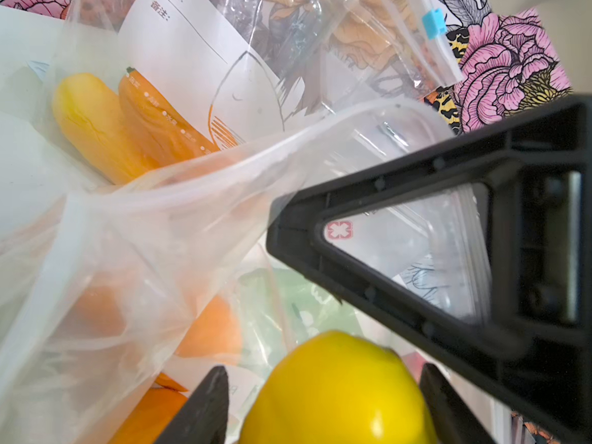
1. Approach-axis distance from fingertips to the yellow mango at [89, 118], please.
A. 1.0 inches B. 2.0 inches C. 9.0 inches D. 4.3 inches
C
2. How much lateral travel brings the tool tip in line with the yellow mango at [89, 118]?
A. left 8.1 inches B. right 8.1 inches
A
